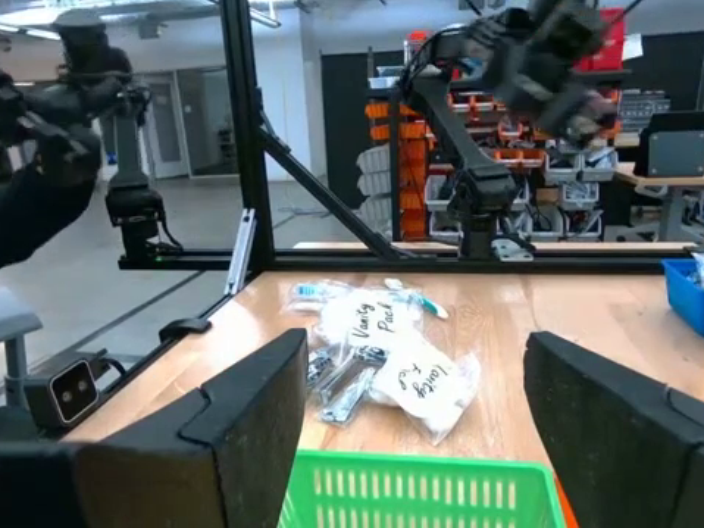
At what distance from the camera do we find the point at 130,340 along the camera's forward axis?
7.955 ft

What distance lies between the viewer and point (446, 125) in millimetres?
753

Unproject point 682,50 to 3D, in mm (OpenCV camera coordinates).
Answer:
(2482, -1600, 3447)

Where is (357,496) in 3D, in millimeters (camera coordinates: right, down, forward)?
(3, 132, 266)

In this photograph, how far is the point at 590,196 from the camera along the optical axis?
6.909 feet

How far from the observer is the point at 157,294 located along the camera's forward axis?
3.011 metres

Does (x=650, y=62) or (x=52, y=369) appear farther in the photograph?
(x=650, y=62)

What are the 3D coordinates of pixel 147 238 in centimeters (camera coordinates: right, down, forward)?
(-35.9, -4.4, 83.9)

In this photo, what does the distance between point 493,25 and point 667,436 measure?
542mm

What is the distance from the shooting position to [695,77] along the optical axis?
3.467 meters

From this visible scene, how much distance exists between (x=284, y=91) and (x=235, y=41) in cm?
370.6

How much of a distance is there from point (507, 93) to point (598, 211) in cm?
193.5

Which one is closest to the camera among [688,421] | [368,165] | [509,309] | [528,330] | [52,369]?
[688,421]

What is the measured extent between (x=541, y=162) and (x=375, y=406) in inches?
78.92

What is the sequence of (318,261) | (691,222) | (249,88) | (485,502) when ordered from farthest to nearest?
(691,222), (318,261), (249,88), (485,502)

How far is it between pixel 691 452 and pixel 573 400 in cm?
2.5

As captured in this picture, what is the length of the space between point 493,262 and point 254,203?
1.266 feet

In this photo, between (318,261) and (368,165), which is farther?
(368,165)

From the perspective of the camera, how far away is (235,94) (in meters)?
0.714

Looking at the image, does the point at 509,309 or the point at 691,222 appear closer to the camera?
the point at 509,309

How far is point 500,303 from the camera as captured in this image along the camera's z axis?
609mm

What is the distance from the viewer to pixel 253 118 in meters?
0.721

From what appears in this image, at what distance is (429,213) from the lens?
2.440 meters
